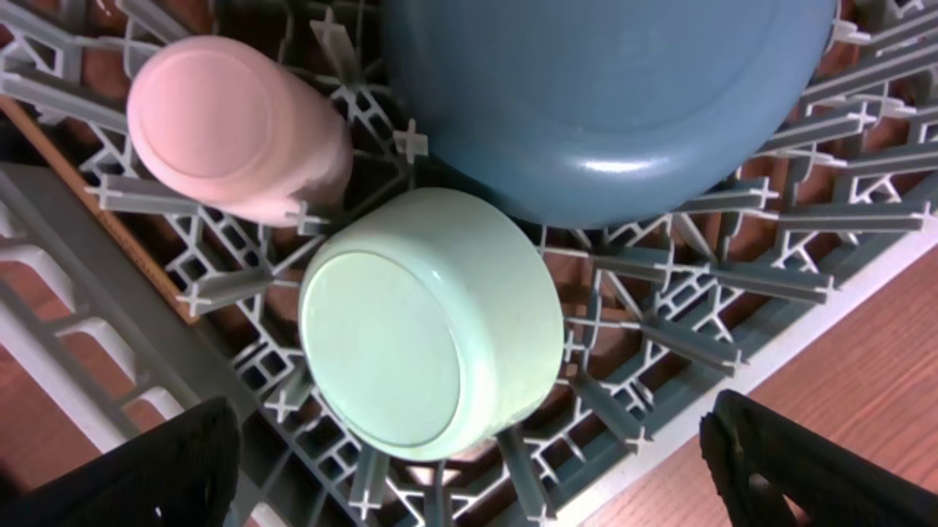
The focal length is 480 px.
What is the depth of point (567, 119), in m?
0.187
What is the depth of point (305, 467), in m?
0.278
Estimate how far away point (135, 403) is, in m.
0.206
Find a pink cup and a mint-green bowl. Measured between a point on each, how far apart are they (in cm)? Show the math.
Pink cup: at (236, 123), depth ≈ 16.3 cm
Mint-green bowl: at (427, 344), depth ≈ 17.3 cm
Gap across the image ≈ 10.1 cm
Depth gap = 17.3 − 16.3 = 1.0 cm
Straight-line distance = √(gap across the image² + depth gap²) = √(10.1² + 1.0²) = 10.1 cm
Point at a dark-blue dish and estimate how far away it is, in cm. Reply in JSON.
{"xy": [616, 88], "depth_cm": 18.5}
